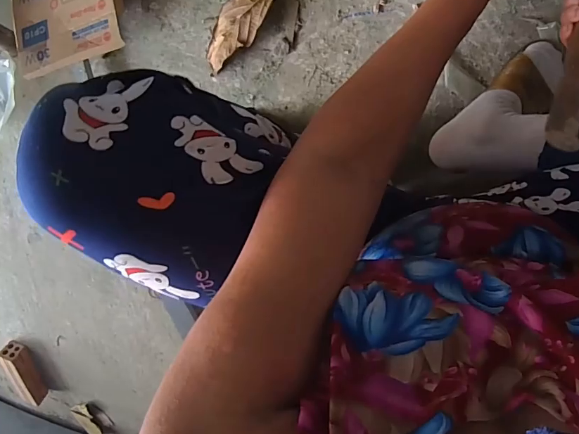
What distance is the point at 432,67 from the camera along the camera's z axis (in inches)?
13.43

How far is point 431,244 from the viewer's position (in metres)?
0.32

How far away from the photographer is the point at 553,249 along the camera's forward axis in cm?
29.5

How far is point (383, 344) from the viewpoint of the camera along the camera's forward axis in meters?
0.21

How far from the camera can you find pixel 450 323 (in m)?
0.21

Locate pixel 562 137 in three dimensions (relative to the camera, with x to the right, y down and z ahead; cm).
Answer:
(20.0, -5.8, 27.3)

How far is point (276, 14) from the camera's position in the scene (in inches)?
21.21

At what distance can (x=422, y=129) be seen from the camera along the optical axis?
1.878 feet

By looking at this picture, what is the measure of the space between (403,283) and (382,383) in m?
0.07

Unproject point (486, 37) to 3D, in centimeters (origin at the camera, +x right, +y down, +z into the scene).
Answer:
(25.2, -23.7, 49.5)

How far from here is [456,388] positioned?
18.2 cm

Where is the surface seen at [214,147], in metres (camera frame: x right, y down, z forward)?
(-0.052, -0.045, 0.291)

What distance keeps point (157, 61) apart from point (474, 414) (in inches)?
23.82

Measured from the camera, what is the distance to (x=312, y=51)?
0.55 meters
